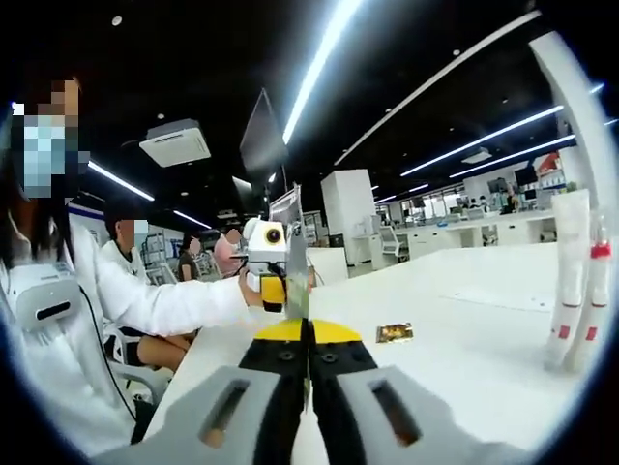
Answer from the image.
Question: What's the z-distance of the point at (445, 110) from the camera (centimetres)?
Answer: 244.8 cm

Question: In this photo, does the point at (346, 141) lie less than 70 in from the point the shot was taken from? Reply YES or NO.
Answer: NO

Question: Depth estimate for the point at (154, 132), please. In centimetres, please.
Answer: 191.3 cm

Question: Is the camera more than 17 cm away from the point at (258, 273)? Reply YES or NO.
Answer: YES

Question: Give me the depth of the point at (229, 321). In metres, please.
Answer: 0.339 m

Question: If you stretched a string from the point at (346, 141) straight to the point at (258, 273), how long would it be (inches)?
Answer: 155.6 in

